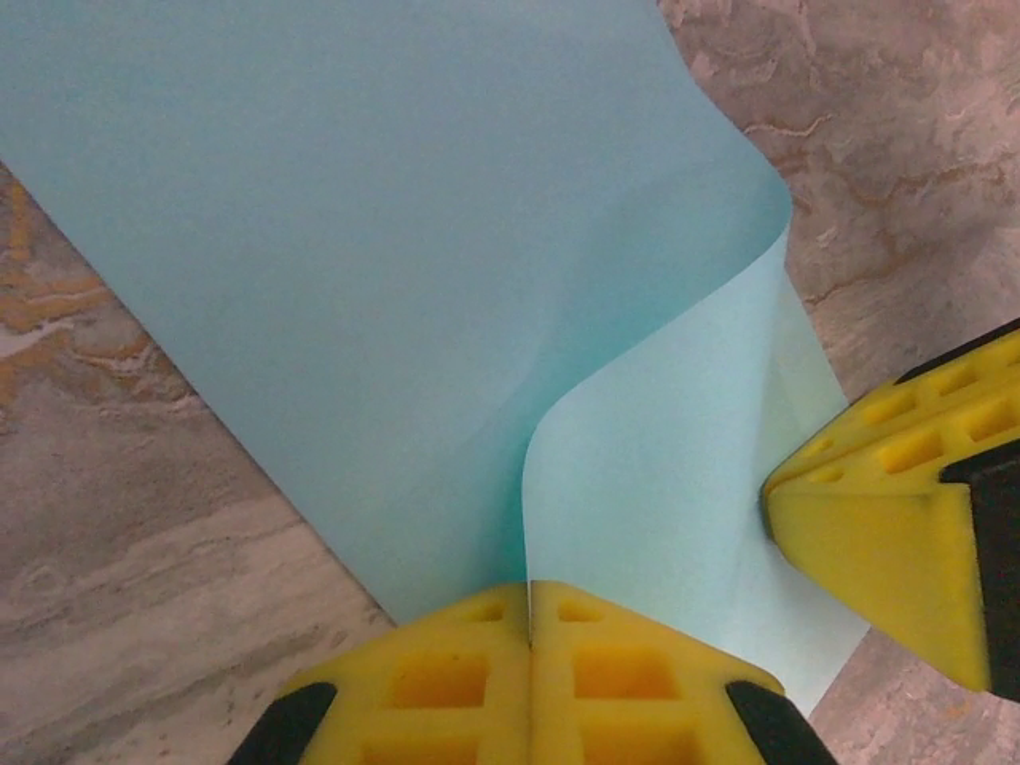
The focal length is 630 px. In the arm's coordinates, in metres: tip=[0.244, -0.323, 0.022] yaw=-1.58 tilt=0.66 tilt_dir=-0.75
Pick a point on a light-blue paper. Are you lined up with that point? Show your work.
Light-blue paper: pixel (408, 230)
Where the gripper would land, going straight down: (507, 606)
Gap right in the image ≈ -0.017 m
Gap up in the image ≈ 0.058 m
Image right, in the arm's axes = (cos(yaw), sin(yaw)) = (cos(-1.58), sin(-1.58)) = (-0.009, -1.000)
Image up, in the arm's axes = (-sin(yaw), cos(yaw)) = (1.000, -0.009)
Move = gap right × image right + gap up × image up = -0.017 × (-0.009, -1.000) + 0.058 × (1.000, -0.009) = (0.058, 0.016) m
Goal = tip + move = (0.244, -0.323) + (0.058, 0.016) = (0.302, -0.307) m
Distance to move = √(0.058² + 0.016²) = 0.060 m
Lined up (within 0.02 m)? 0.060 ≥ 0.02, so no
